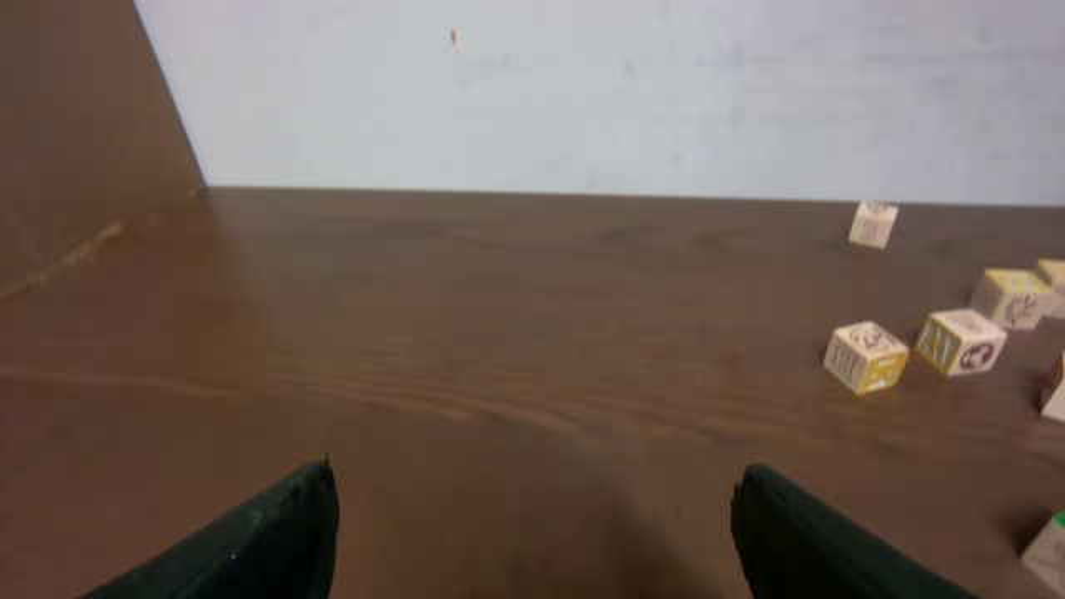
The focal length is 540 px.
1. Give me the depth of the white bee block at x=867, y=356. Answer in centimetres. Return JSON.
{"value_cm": 31.6}
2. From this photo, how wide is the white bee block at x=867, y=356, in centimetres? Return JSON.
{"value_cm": 4.7}
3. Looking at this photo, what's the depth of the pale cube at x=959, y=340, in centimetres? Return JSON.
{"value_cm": 32.7}
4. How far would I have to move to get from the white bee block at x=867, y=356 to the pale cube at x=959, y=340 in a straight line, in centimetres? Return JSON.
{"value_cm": 6.4}
